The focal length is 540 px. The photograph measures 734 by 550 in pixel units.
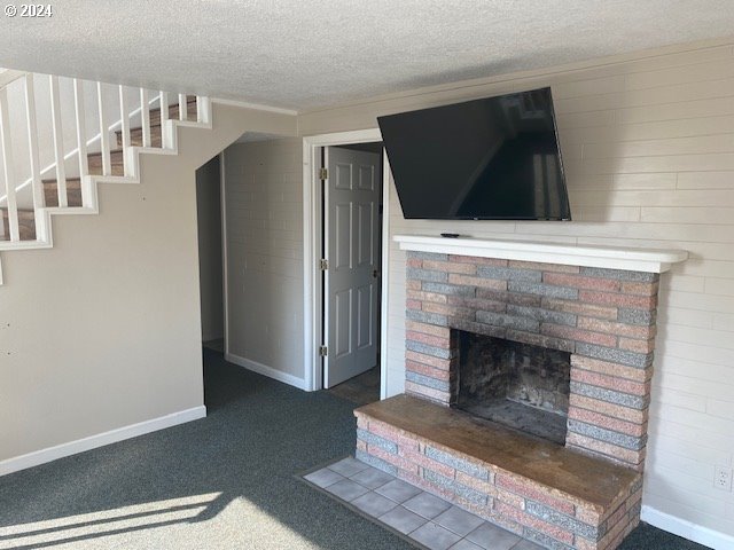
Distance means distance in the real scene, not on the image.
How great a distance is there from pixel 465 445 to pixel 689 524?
1.06m

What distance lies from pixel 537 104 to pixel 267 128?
7.24ft

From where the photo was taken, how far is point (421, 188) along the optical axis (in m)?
3.08

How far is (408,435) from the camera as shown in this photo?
2.84m

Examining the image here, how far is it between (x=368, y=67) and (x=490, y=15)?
89cm

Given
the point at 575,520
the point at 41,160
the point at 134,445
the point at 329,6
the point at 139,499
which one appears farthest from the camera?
the point at 41,160

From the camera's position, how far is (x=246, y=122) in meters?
3.81

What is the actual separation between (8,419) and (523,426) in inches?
112

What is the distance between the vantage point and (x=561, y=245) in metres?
2.56

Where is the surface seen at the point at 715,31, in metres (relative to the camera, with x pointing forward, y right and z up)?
(2.16, 1.40, 0.98)

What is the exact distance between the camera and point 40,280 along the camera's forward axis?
302 cm

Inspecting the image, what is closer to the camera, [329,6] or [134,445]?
[329,6]

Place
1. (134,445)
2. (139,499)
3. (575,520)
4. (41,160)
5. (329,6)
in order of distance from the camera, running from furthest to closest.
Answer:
(41,160)
(134,445)
(139,499)
(575,520)
(329,6)

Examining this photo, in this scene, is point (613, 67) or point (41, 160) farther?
point (41, 160)

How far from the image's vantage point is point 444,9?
1938 mm

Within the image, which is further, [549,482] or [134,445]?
[134,445]

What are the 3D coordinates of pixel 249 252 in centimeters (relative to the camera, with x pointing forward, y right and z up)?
(471, -103, 20)

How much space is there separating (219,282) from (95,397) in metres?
2.50

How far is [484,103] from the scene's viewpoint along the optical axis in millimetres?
2584

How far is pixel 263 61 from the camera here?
2645mm

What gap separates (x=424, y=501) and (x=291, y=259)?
2.24 metres

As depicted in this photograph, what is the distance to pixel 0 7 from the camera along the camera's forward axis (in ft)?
6.30

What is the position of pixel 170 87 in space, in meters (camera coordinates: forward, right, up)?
(3.26, -1.19, 1.14)
